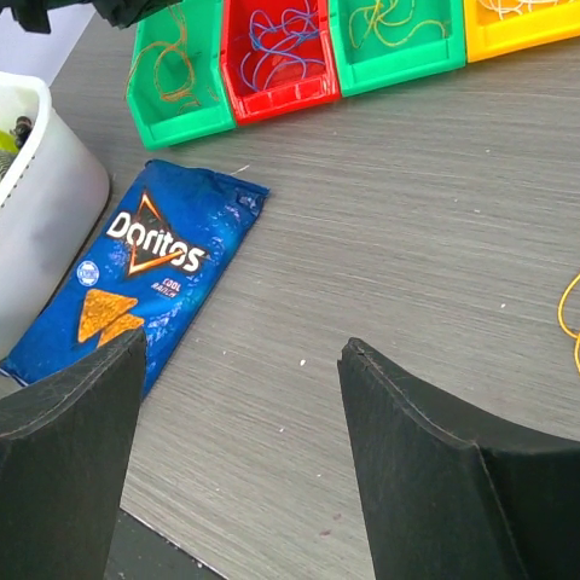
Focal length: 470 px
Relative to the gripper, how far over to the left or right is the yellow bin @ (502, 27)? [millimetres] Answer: 230 millimetres right
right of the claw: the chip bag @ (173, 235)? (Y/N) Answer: N
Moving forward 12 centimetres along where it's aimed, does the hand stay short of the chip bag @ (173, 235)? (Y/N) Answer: Y
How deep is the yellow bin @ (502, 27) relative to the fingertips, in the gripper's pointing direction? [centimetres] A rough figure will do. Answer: 37 centimetres
